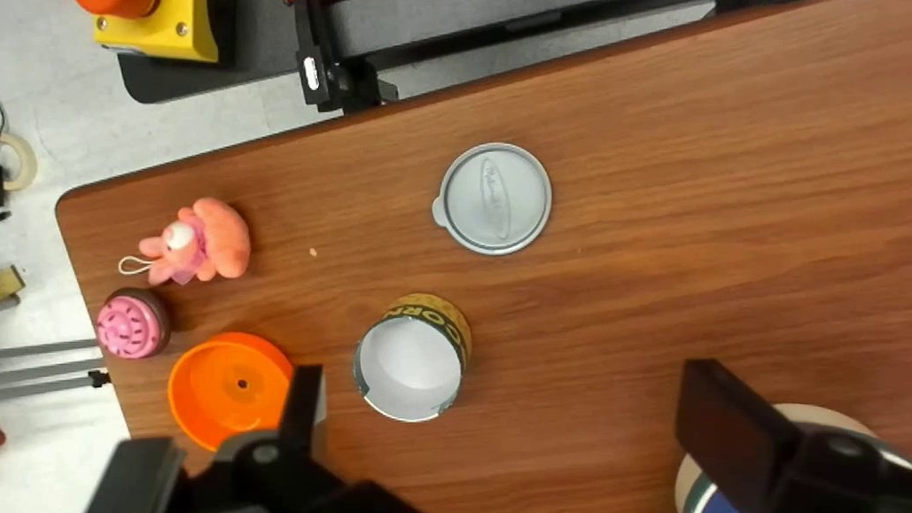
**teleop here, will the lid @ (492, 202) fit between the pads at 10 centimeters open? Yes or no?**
Yes

